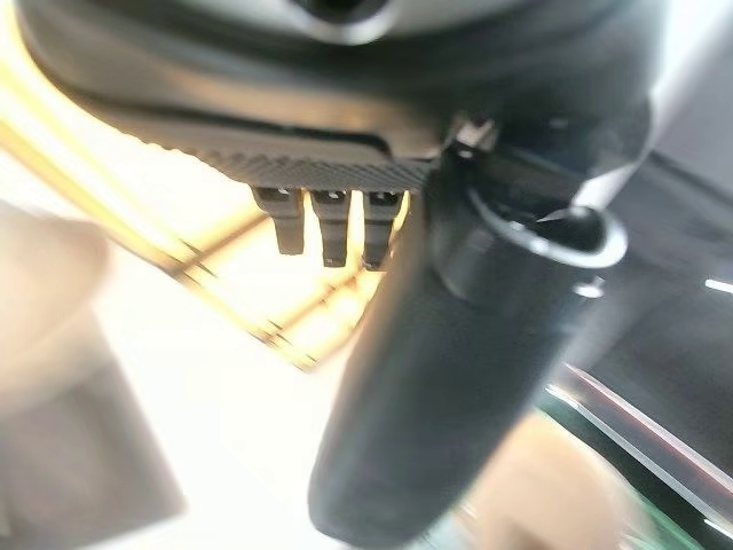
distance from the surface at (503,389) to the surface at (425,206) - 0.038m
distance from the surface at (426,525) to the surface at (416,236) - 0.076m
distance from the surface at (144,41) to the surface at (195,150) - 0.020m
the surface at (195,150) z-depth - 0.061m
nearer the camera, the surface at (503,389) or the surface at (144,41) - the surface at (144,41)
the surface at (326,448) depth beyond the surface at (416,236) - 0.028m
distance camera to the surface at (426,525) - 0.091m
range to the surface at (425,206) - 0.061m
